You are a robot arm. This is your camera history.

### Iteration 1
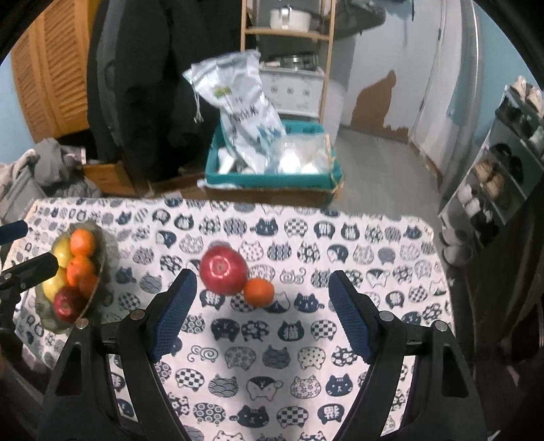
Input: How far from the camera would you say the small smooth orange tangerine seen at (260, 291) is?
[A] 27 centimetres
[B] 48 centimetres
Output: [A] 27 centimetres

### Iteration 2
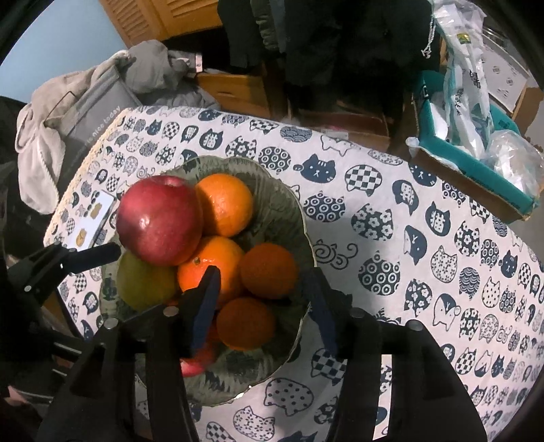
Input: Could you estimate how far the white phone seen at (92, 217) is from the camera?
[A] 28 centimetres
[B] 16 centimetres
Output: [A] 28 centimetres
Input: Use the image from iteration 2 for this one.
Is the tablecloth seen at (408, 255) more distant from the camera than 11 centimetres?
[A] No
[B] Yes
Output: [B] Yes
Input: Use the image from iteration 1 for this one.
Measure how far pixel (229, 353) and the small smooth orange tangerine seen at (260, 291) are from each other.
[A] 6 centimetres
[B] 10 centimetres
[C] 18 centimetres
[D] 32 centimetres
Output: [B] 10 centimetres
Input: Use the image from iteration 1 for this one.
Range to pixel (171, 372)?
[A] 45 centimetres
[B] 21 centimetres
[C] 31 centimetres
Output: [B] 21 centimetres
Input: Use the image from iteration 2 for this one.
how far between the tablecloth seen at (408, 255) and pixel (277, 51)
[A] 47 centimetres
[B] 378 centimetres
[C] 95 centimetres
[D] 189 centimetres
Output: [A] 47 centimetres
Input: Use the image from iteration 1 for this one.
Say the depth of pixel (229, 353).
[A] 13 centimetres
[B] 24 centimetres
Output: [B] 24 centimetres
